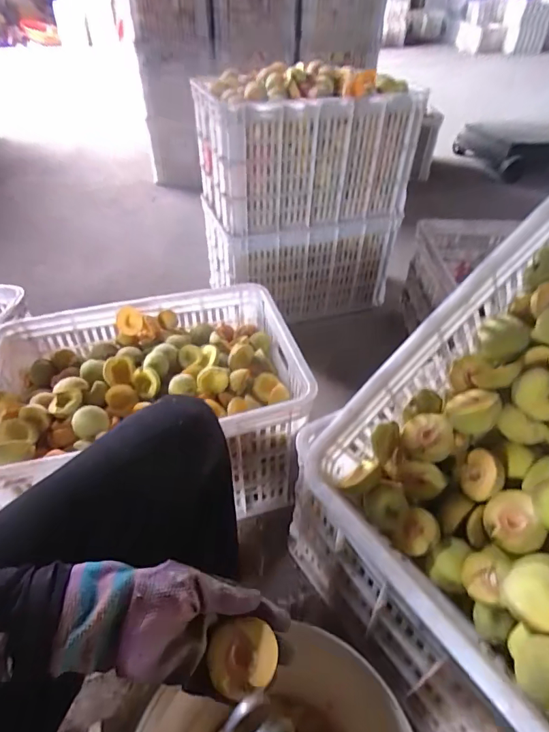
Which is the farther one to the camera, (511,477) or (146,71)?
(146,71)

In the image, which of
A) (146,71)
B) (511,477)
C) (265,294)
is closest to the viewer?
(511,477)

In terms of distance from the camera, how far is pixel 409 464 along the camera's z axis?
18.88 inches

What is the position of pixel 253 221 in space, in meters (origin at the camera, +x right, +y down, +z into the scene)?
(-0.059, -0.386, 1.156)

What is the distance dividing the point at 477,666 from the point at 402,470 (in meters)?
0.197

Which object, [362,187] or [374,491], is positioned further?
[362,187]

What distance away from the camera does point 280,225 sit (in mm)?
1111

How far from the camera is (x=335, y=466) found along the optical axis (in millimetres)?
496

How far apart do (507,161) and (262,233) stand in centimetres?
196.4

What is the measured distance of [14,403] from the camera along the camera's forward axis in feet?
2.338

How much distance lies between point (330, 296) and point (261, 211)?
0.359 meters

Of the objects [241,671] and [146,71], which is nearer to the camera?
[241,671]

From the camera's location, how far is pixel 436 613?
354 millimetres

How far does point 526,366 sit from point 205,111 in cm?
96.9

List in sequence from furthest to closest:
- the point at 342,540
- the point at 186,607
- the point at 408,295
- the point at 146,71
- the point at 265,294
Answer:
the point at 146,71 > the point at 408,295 > the point at 265,294 > the point at 342,540 > the point at 186,607

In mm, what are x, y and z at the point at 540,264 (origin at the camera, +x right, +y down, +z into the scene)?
(301, -115, 495)

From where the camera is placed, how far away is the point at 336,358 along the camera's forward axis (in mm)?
1378

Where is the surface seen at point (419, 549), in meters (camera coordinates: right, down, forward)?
(0.154, 0.195, 0.448)

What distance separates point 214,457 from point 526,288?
0.409m

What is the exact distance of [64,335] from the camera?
0.840 meters

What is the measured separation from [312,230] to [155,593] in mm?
1021

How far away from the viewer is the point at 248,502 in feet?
2.690

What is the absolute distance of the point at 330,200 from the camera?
1.145 metres
